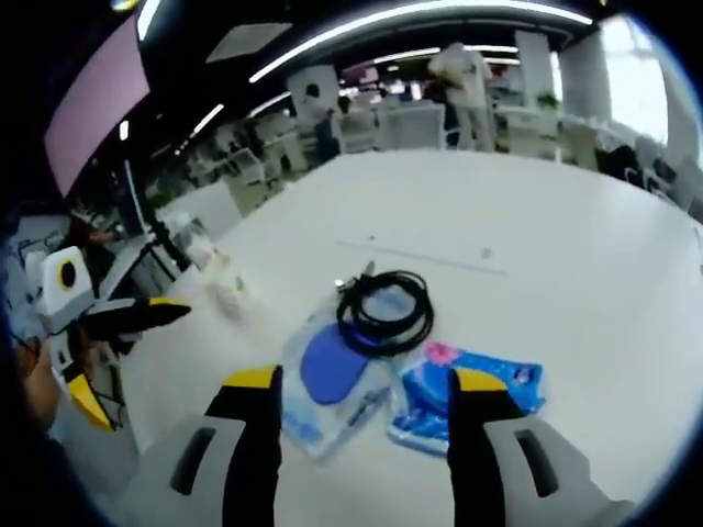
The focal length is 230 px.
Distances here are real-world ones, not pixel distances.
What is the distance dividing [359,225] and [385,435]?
1.215 ft

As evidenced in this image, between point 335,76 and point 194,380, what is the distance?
5403 millimetres

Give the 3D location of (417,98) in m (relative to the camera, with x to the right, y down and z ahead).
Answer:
(0.723, -2.237, 2.411)

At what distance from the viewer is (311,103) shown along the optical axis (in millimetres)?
2700

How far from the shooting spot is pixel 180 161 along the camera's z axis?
11.802 ft

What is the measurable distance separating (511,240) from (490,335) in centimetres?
18.2

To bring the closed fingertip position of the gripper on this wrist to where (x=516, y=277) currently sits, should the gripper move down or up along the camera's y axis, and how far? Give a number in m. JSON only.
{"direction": "up", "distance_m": 0.042}

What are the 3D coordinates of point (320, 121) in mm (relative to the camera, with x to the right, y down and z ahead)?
(-617, -2110, 2833)

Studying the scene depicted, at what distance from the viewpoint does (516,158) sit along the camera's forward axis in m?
0.586

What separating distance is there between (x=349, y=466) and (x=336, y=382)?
0.295ft

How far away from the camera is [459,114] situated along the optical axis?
1.791 metres

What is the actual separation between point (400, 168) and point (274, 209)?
1.348ft

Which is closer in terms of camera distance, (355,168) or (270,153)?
(355,168)

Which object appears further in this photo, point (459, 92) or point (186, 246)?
point (459, 92)

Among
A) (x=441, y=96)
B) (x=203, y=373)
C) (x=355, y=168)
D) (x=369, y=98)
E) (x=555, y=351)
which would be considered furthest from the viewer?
(x=369, y=98)

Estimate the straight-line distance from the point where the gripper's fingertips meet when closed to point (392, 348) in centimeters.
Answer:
10.6

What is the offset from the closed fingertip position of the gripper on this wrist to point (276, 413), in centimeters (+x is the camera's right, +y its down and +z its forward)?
(-4.5, 0.1, -5.5)

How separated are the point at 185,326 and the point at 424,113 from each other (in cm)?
156.6

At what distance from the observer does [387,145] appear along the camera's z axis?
136.3 centimetres

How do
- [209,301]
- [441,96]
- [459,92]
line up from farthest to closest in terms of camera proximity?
[441,96], [459,92], [209,301]

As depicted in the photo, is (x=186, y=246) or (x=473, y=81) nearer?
(x=186, y=246)

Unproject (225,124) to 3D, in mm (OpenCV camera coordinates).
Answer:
(-3156, -3293, 3902)

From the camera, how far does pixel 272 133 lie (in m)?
4.273

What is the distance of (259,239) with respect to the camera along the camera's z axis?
535mm

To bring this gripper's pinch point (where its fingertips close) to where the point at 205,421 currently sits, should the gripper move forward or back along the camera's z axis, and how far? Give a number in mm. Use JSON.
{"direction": "back", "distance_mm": 78}

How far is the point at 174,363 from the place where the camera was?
286mm

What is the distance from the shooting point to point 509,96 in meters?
3.139
